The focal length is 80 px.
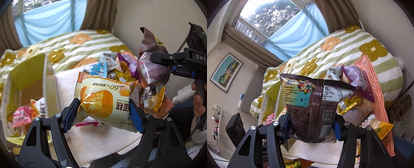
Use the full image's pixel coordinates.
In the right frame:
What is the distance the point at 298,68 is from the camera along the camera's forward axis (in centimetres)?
102.6

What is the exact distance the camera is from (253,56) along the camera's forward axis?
4.084ft

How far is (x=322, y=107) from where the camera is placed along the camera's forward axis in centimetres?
8.3

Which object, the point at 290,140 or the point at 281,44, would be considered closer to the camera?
the point at 290,140

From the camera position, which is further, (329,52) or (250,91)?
(250,91)

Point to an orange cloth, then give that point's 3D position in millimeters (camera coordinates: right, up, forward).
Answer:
(375, 90), at (209, -8, 196)

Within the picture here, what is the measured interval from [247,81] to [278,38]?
101.9cm

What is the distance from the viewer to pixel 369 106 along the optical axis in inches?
8.39

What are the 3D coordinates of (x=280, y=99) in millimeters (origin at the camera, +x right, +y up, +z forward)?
(-145, -55, 353)

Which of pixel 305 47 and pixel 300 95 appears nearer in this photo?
pixel 300 95

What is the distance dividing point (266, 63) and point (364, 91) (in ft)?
5.746

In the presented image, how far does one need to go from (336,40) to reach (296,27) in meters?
0.777

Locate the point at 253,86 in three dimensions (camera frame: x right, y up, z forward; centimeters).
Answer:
(-109.6, 4.0, 121.9)

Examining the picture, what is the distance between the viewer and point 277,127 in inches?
2.74

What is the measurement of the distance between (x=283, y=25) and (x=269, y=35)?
0.347 m

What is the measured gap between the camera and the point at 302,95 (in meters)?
0.087

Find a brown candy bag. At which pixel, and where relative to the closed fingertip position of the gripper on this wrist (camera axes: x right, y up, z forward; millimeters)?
[313, 103], offset (1, 20, -46)

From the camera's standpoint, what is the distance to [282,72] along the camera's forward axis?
1227 mm

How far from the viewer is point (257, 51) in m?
1.194
